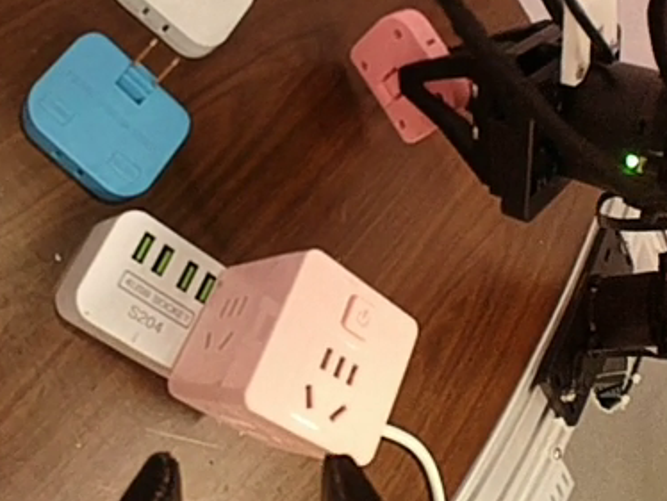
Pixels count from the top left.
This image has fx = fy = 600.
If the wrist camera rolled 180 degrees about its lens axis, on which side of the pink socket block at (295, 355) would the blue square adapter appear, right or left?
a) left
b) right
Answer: b
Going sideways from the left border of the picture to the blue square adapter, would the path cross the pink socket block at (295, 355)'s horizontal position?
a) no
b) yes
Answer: a
